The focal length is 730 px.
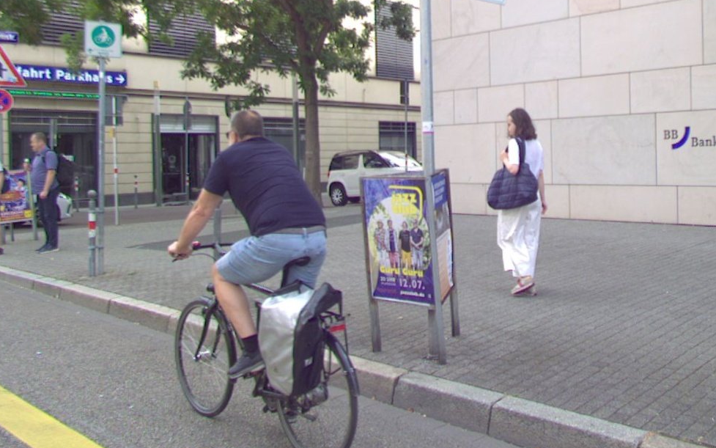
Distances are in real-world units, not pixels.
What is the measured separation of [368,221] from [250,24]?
16568mm

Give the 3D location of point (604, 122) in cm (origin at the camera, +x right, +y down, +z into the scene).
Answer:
(402, -159, 1141)

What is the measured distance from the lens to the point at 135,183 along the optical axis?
27.1 m

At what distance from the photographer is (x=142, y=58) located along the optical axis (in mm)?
29351

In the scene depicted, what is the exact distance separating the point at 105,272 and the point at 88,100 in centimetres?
1952

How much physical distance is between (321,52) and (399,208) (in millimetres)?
16058

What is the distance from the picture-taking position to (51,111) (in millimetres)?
27166

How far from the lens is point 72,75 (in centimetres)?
2235

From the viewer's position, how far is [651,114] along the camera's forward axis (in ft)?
35.3

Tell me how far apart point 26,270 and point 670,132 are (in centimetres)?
938

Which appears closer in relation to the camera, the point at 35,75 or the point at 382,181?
the point at 382,181

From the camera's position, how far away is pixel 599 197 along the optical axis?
1152cm

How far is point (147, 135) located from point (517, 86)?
2007 cm

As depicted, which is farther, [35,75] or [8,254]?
[35,75]

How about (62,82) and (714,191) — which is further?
(62,82)

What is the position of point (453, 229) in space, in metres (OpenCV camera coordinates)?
(0.72, 0.04, 5.40)

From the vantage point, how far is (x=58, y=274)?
10232mm

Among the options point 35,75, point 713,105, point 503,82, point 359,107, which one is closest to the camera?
point 713,105

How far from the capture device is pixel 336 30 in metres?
21.4

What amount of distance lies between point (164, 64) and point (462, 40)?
18985 mm

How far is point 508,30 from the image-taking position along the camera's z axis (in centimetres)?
1279

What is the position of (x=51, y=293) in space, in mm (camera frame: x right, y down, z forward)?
(-3559, 771, 9483)

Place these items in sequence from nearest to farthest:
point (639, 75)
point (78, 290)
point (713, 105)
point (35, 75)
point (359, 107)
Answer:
point (78, 290)
point (713, 105)
point (639, 75)
point (35, 75)
point (359, 107)
